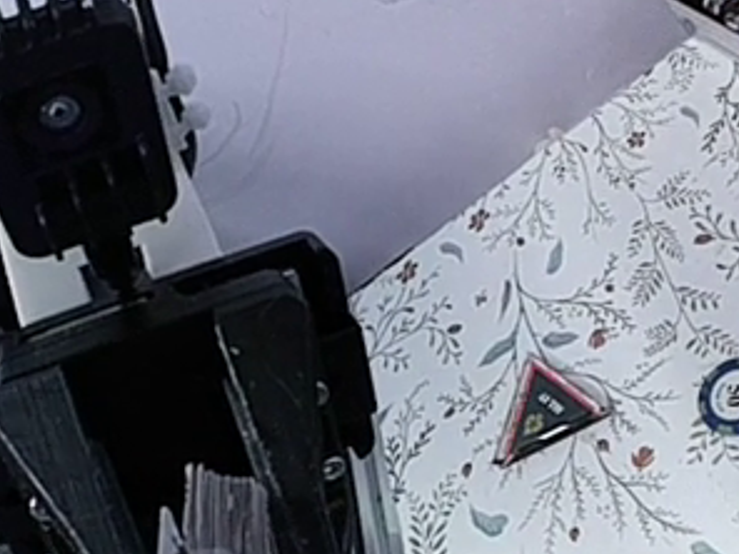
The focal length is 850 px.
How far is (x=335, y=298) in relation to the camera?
21.2 centimetres

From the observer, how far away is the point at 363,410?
22.4cm

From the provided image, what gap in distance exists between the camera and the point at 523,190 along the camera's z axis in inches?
22.26

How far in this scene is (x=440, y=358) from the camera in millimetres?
529

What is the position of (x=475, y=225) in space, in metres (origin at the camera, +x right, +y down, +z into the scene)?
(0.072, -0.035, 0.578)

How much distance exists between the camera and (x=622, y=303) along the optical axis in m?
0.456

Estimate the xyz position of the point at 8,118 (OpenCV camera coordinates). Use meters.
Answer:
(-0.063, -0.029, 0.141)

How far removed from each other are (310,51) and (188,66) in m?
0.086

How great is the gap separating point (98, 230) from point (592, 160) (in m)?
0.423

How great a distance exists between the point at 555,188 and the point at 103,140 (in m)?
0.428

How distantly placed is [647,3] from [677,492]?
0.366 metres

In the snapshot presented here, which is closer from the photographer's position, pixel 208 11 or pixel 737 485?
pixel 737 485

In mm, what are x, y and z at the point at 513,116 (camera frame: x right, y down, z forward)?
(109, -121, 630)

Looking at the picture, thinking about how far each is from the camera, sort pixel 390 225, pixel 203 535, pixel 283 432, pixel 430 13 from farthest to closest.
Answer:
pixel 390 225
pixel 430 13
pixel 283 432
pixel 203 535

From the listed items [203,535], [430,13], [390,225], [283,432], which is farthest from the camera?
[390,225]

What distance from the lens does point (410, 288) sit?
0.589m

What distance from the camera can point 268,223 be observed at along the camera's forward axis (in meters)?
0.661

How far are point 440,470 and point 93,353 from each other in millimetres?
329

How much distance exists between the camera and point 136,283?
0.208m

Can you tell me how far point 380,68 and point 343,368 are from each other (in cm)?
41.5

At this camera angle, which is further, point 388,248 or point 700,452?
point 388,248

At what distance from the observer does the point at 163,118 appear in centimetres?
16.0

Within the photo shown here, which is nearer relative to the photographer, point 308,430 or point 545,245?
point 308,430
